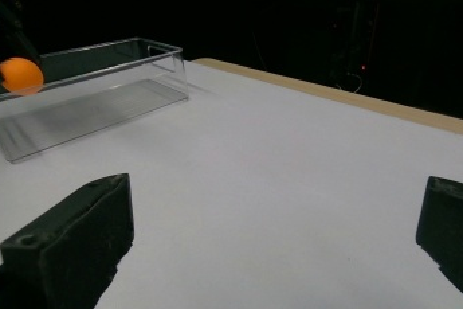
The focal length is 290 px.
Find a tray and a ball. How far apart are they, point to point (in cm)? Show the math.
Tray: at (163, 74), depth ≈ 45.1 cm
Ball: at (22, 74), depth ≈ 31.5 cm
Gap in the image plane ≈ 12.2 cm
Depth gap = 45.1 − 31.5 = 13.6 cm
Distance = √(gap in the image plane² + depth gap²) = √(12.2² + 13.6²) = 18.3 cm
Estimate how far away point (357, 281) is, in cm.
19.1
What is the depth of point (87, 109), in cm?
46.1
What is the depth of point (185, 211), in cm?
25.6
